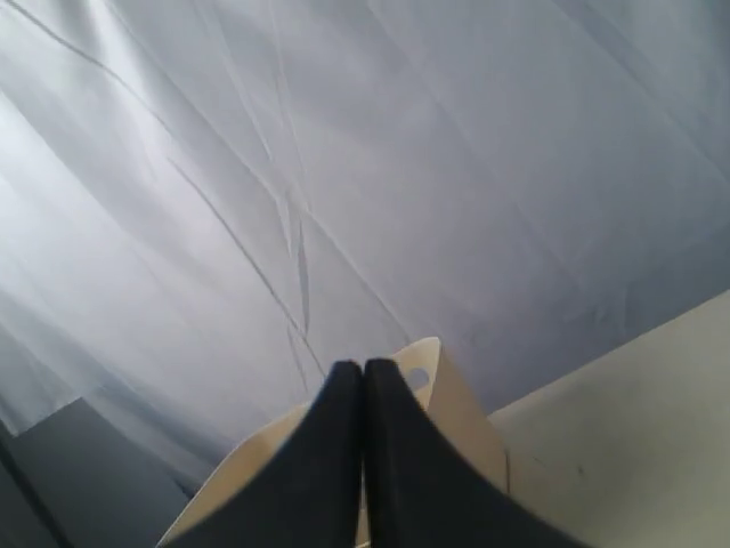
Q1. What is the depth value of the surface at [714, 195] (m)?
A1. 0.715

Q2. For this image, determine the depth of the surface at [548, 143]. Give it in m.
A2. 0.737

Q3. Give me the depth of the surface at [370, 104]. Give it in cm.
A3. 77.2

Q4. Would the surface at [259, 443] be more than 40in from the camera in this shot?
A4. no

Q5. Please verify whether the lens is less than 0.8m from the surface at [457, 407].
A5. yes

